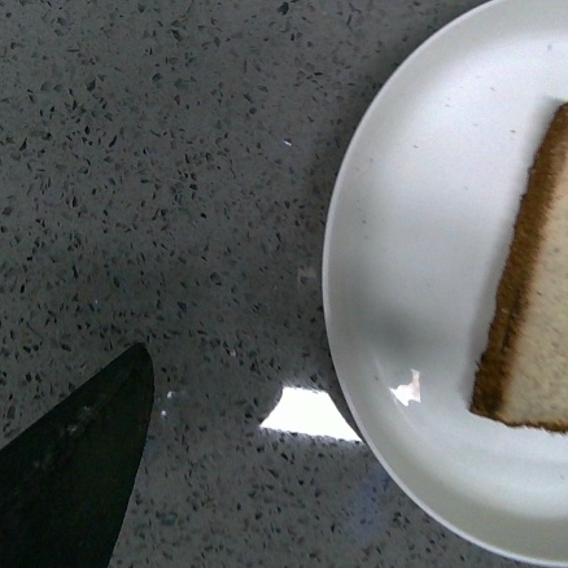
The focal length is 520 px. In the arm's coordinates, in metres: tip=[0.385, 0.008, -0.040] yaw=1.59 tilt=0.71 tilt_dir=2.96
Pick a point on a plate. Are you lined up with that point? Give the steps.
Plate: at (440, 153)
Going straight down, the gripper lands at: (310, 354)
Gap right in the image ~ 0.040 m
Gap up in the image ~ 0.066 m
Image right, in the arm's axes = (cos(yaw), sin(yaw)) = (cos(1.59), sin(1.59)) = (-0.019, 1.000)
Image up, in the arm's axes = (-sin(yaw), cos(yaw)) = (-1.000, -0.019)
Move = gap right * image right + gap up * image up = 0.040 * (-0.019, 1.000) + 0.066 * (-1.000, -0.019) = (-0.067, 0.039) m
New position = tip + move = (0.385, 0.008) + (-0.067, 0.039) = (0.318, 0.047) m
Length of the move = sqrt((-0.067)**2 + 0.039**2) = 0.078 m
Lined up (within 0.02 m)? 0.078 >= 0.02, so no
